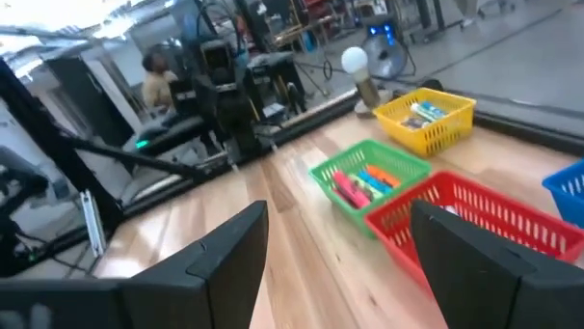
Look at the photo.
**Is the yellow basket located at 427,140 on the gripper's right or left side?**
right

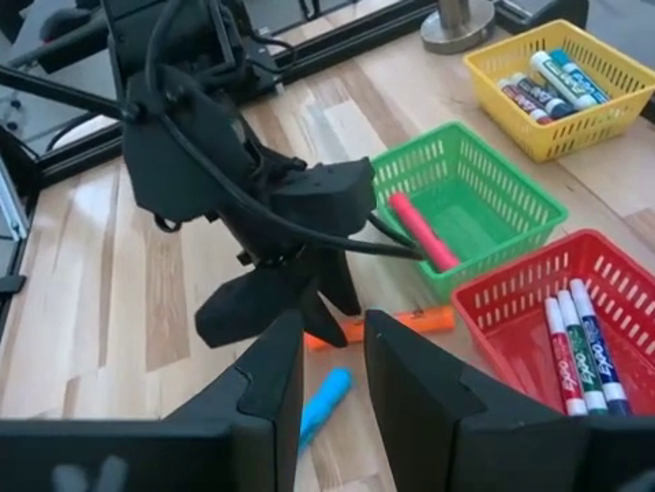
**Is the pink marker located at 418,231 on the gripper's right or left side?**
right

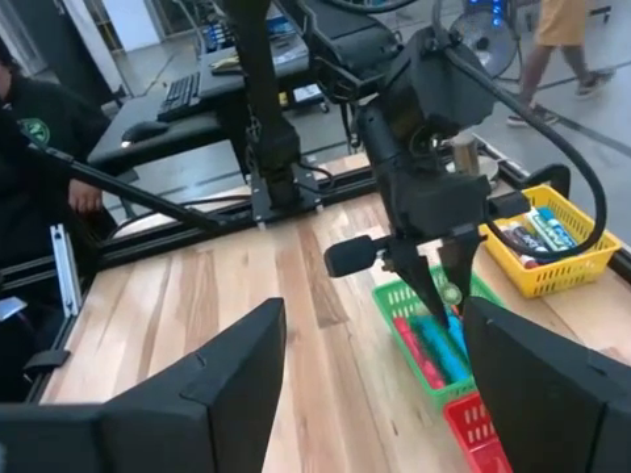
**Is the yellow basket located at 544,280 on the gripper's right or left side?**
right

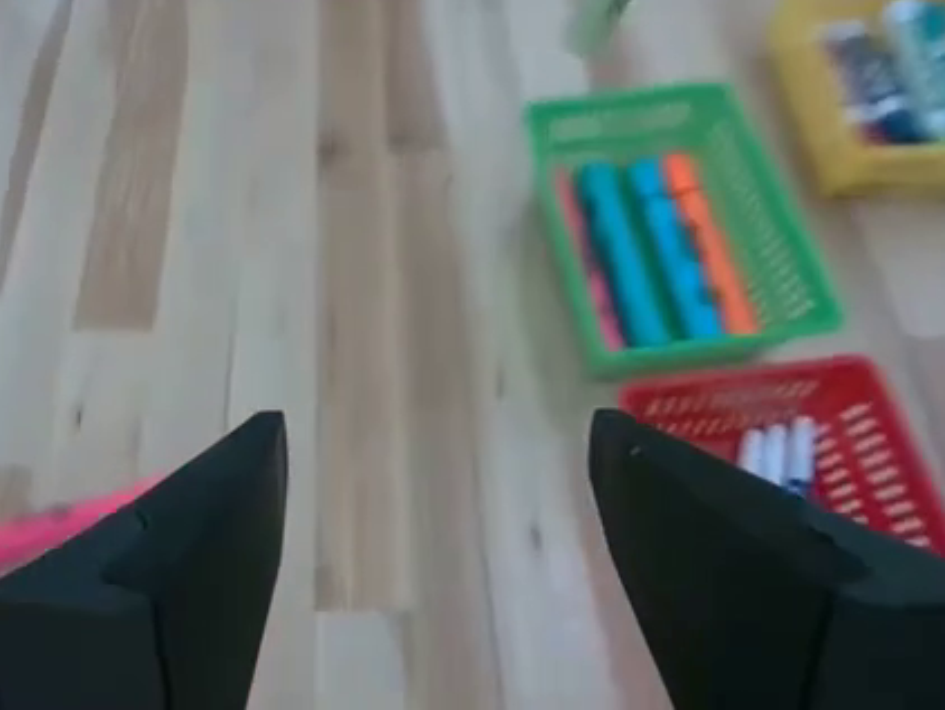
**Is the blue marker located at 619,251 on the gripper's right or left side?**
right

